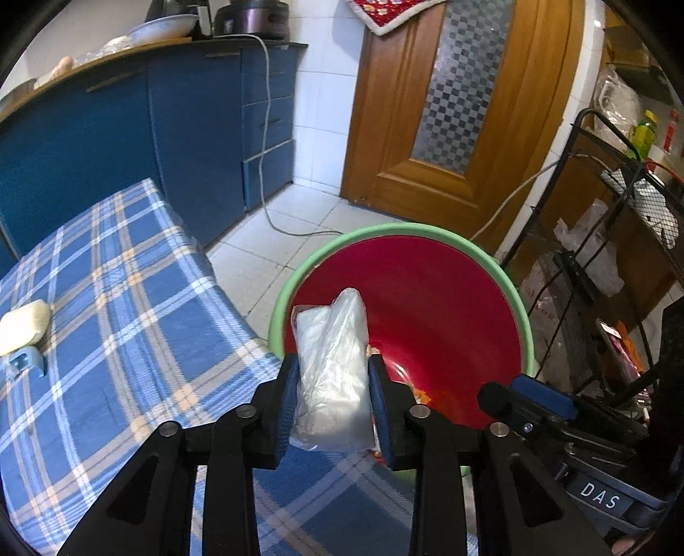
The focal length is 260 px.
- Is pixel (x=347, y=386) more than 20 centimetres from where the picture was taken?
- No.
- Distance of the plaid-covered table near (x=128, y=321) from the lens in centimetres? Roughly is fine. Write numbers in words.
- Fifteen centimetres.
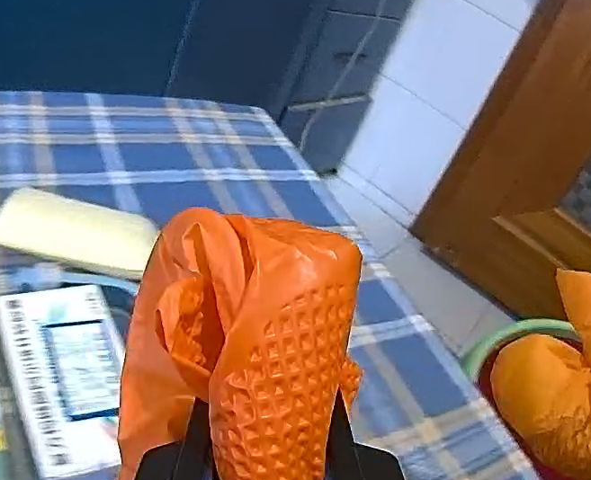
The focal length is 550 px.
- Is the white box near (x=63, y=372) more than 50 centimetres from where the picture was taken?
- No.
- Distance of the pale flat packet near (x=72, y=233) from the lens in centimetres? Roughly is fine. Write numbers in words.
- Twenty-six centimetres.
